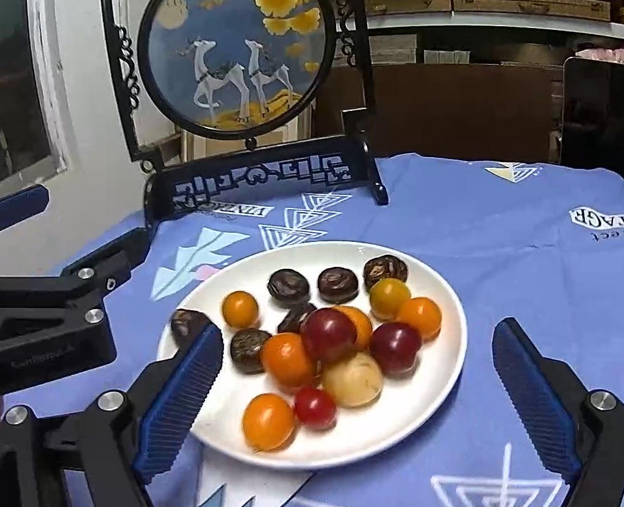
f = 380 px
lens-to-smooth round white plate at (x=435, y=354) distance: 10.8 inches
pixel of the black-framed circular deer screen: (x=229, y=40)
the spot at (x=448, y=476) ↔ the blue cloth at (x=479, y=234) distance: 12.2 inches
